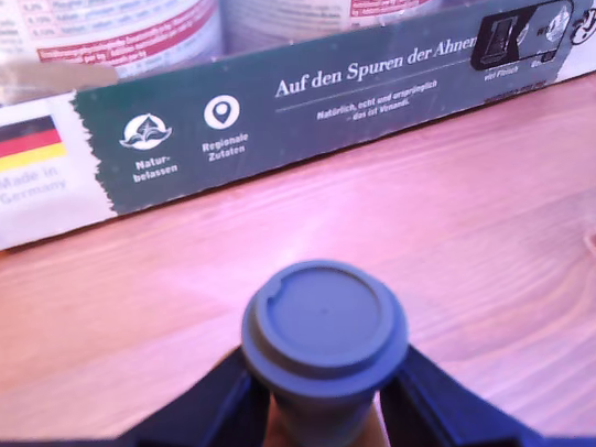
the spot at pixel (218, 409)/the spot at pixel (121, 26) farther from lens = spot at pixel (121, 26)
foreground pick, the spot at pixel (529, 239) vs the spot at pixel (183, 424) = spot at pixel (183, 424)
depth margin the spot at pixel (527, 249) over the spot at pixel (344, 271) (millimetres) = 69
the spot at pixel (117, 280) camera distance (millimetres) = 165
